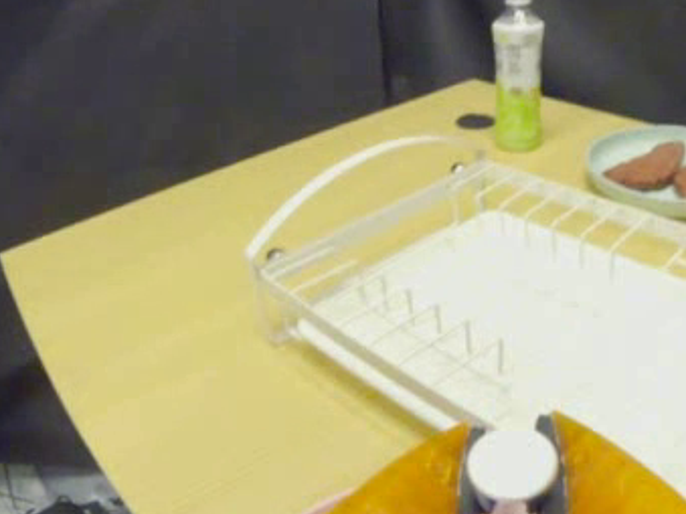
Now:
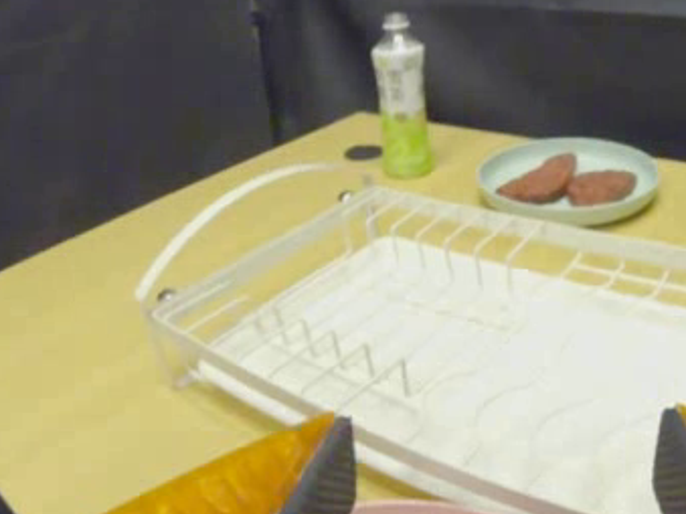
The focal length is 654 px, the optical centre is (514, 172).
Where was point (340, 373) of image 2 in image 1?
[440, 347]
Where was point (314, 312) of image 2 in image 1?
[418, 282]
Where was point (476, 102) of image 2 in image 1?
[592, 80]
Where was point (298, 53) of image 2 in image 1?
[417, 17]
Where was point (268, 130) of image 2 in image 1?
[380, 89]
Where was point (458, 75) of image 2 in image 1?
[576, 53]
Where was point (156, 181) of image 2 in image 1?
[264, 134]
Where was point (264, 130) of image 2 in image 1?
[376, 89]
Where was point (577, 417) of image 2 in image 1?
[664, 412]
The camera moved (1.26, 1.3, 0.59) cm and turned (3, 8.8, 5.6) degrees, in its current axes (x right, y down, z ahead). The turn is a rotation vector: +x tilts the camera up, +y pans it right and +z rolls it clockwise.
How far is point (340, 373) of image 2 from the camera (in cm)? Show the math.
Match in image 1: (440, 347)
Lens distortion: too large to triangulate
Depth: about 40.3 cm
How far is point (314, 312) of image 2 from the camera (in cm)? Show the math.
Match in image 1: (418, 282)
Lens distortion: too large to triangulate
Depth: about 46.7 cm
